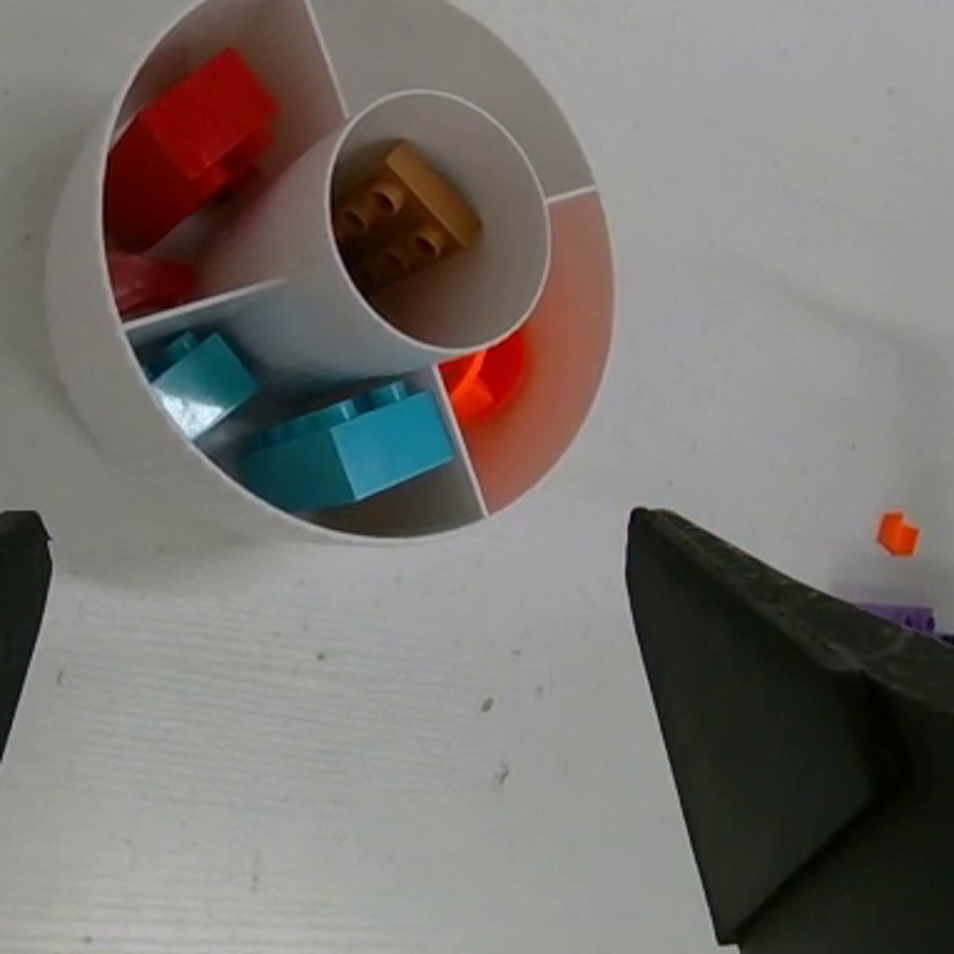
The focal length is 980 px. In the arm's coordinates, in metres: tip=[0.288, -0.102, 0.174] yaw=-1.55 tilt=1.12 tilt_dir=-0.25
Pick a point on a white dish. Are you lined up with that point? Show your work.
White dish: pixel (80, 312)
Where the gripper would land if lowered straight down: (86, 558)
Gap right in the image ≈ -0.019 m
Gap up in the image ≈ 0.056 m
Image right, in the arm's axes = (cos(yaw), sin(yaw)) = (cos(-1.55), sin(-1.55)) = (0.021, -1.000)
Image up, in the arm's axes = (-sin(yaw), cos(yaw)) = (1.000, 0.021)
Move = gap right * image right + gap up * image up = -0.019 * (0.021, -1.000) + 0.056 * (1.000, 0.021) = (0.056, 0.020) m
New position = tip + move = (0.288, -0.102) + (0.056, 0.020) = (0.344, -0.082) m
Distance to move = sqrt(0.056^2 + 0.020^2) = 0.059 m
Lined up (within 0.02 m)? 0.059 >= 0.02, so no
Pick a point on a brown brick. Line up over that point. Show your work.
Brown brick: pixel (404, 215)
Where the gripper would land if lowered straight down: (86, 558)
Gap right in the image ≈ 0.059 m
Gap up in the image ≈ 0.087 m
Image right, in the arm's axes = (cos(yaw), sin(yaw)) = (cos(-1.55), sin(-1.55)) = (0.021, -1.000)
Image up, in the arm's axes = (-sin(yaw), cos(yaw)) = (1.000, 0.021)
Move = gap right * image right + gap up * image up = 0.059 * (0.021, -1.000) + 0.087 * (1.000, 0.021) = (0.088, -0.057) m
New position = tip + move = (0.288, -0.102) + (0.088, -0.057) = (0.376, -0.159) m
Distance to move = sqrt(0.088^2 + (-0.057)^2) = 0.105 m
Already lined up (within 0.02 m)? 0.105 >= 0.02, so no
